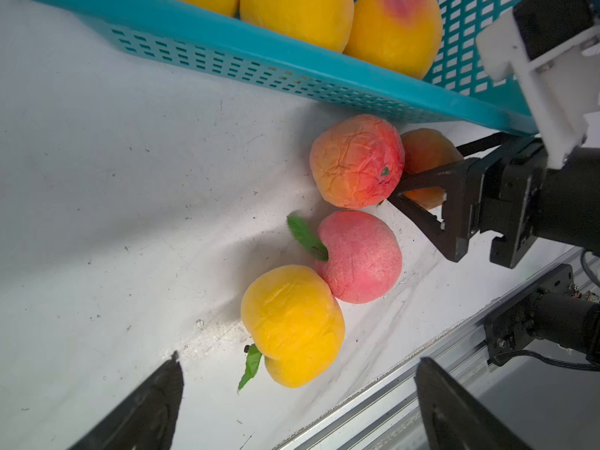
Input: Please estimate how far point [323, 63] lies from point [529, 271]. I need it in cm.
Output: 43.8 centimeters
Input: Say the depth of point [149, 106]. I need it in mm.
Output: 180 millimeters
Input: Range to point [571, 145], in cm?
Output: 15.0 centimeters
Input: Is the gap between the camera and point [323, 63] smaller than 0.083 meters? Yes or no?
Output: No
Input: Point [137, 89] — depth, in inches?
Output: 6.9 inches
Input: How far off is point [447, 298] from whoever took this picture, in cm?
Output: 31.9 centimeters
